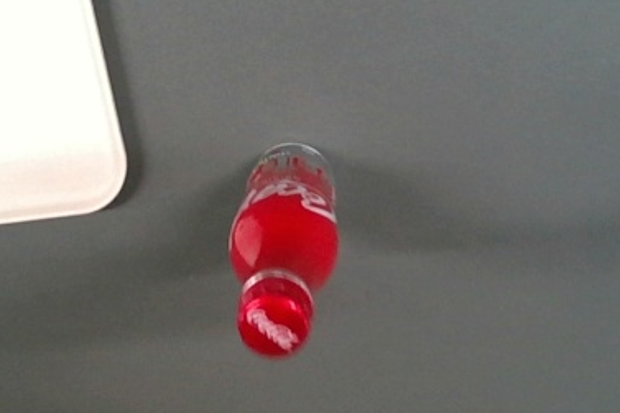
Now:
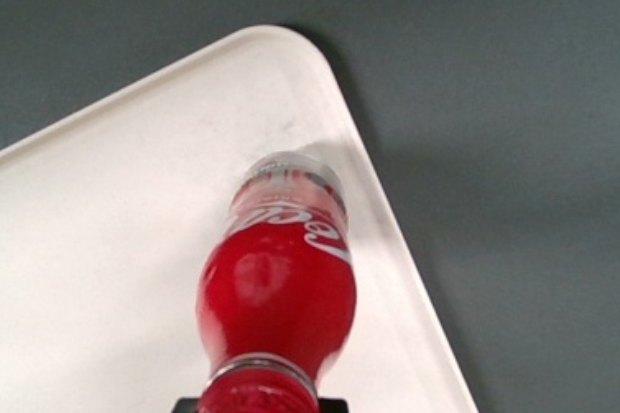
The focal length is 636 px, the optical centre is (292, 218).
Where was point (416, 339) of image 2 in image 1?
[86, 67]
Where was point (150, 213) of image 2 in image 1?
out of view
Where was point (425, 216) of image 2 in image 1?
out of view
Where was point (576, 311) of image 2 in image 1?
[222, 75]
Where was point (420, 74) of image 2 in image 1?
out of view
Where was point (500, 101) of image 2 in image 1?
out of view
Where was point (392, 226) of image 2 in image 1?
out of view
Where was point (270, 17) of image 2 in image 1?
out of view
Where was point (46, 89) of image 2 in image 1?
out of view
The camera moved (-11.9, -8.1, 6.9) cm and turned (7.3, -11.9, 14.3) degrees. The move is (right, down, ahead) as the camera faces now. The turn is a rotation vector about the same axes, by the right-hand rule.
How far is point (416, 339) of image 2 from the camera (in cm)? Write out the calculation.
Match in image 1: (86, 67)
Lens distortion: small
Without the rotation = (86, 67) rotated by (-7.3, 11.9, -14.3) degrees = (207, 191)
Shift in x = 207 - 416 = -209 px
Pixels from centre = 207 - 292 = -85 px
Depth = (focal length * move right - pixels from centre * move ahead) / shift = (636 * (-11.9) - (-85) * 6.9) / (-209) = (-7568.4 - (-586.5)) / (-209) = -6981.9 / (-209) = 33.4 cm
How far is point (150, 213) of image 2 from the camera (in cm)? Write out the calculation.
Match in image 1: out of view, so can't triangulate
Depth: about 33.6 cm
